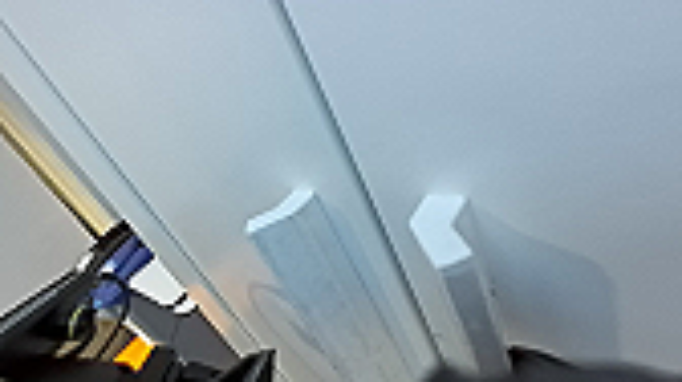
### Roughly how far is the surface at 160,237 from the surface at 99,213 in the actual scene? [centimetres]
The distance is about 160 cm.

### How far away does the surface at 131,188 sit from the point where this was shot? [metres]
Maybe 0.33 m.

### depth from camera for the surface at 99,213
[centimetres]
Estimated at 168 cm.

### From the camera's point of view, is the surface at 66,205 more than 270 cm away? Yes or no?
No.

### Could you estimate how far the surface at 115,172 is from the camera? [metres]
It's roughly 0.33 m from the lens.

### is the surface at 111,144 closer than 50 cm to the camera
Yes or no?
Yes.

